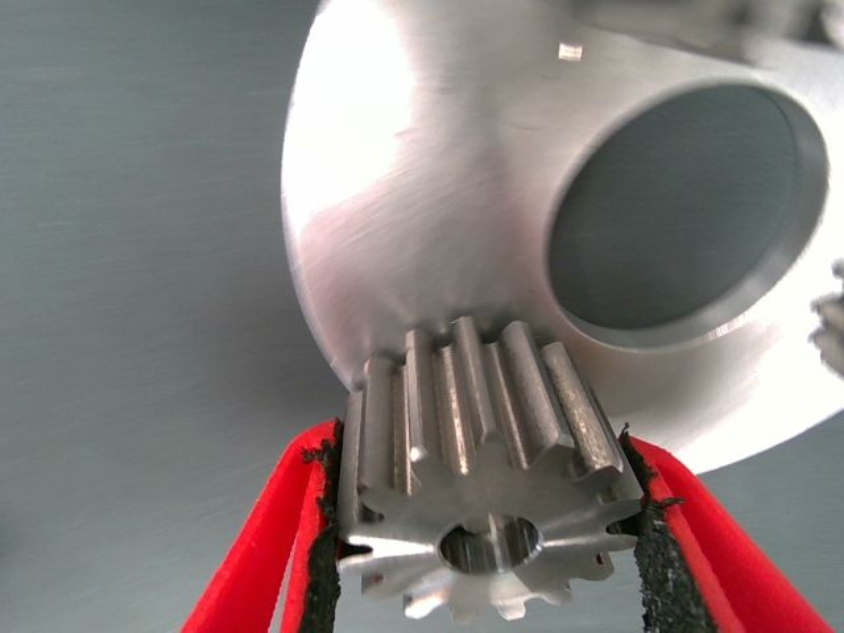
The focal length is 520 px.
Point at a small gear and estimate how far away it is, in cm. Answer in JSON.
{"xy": [488, 480], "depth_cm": 7.2}
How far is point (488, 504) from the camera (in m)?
0.074
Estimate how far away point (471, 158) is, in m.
0.081
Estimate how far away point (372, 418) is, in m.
0.081
